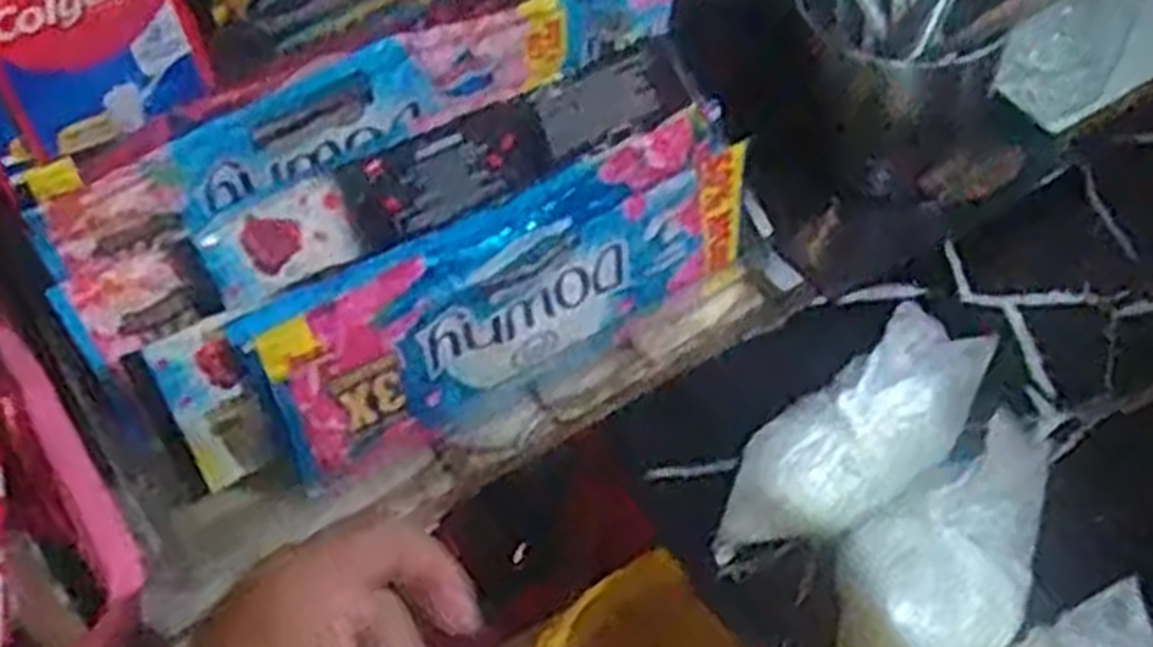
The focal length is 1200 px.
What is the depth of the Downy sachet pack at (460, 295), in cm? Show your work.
Opposite edges: (271, 406), (740, 185)
Real span: about 23.1 cm
Apparent span = sqrt((740 - 271)^2 + (406 - 185)^2) = 518 px
Depth = focal length * real span / apparent span = 1200 * 23.1 / 518 = 53.5 cm
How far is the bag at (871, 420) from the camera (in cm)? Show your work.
Opposite edges: (722, 569), (989, 335)
Real span: about 16.7 cm
Apparent span = sqrt((989 - 722)^2 + (569 - 335)^2) = 355 px
Depth = focal length * real span / apparent span = 1200 * 16.7 / 355 = 56.5 cm
